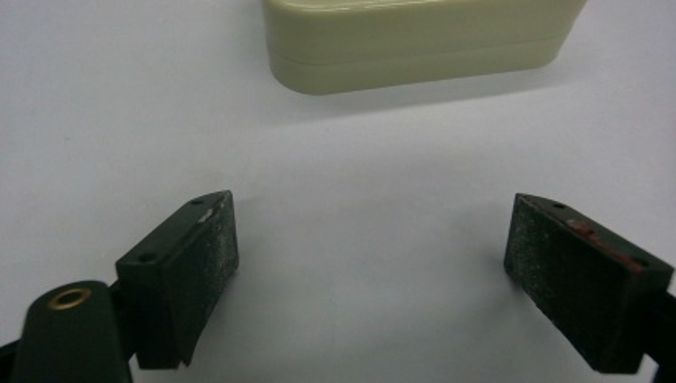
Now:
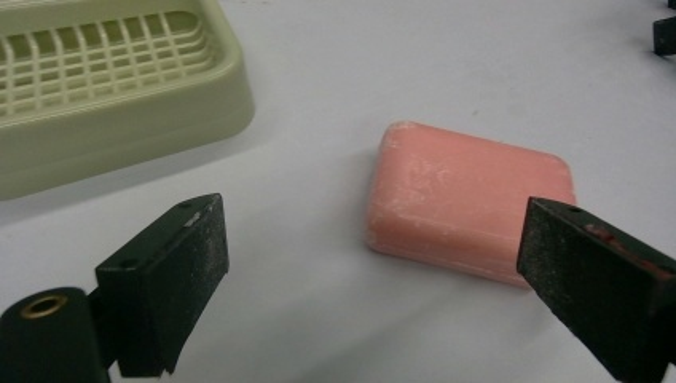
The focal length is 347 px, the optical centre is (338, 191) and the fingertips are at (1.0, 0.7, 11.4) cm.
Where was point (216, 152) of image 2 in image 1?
[517, 82]
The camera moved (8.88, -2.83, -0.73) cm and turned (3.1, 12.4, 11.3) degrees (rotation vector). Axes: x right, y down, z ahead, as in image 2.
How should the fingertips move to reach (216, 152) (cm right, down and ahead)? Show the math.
Same point in image 1: (517, 82)
Lens distortion: small
Without the rotation = (517, 82) rotated by (-3.1, -12.4, -11.3) degrees = (408, 87)
Disparity in x = 408 - 216 = 192 px
Pixels from centre = 408 - 338 = 70 px
Depth = (focal length × move right - pixels from centre × move ahead) / disparity = (347 × 8.88 - 70 × (-0.73)) / 192 = (3081.36 - (-51.1)) / 192 = 3132.46 / 192 = 16.3 cm
Right of the camera = (x - centre x) × depth / focal length = (216 - 338) × 16.3 / 347 = -5.7 cm
Down from the camera = (y - centre y) × depth / focal length = (152 - 191) × 16.3 / 347 = -1.8 cm
From the fingertips = (right, down, depth) - fingertips = (-5.7, -1.8, 16.3) - (1.0, 0.7, 11.4) = (-6.7, -2.5, 4.9) cm
Between the fingers? no
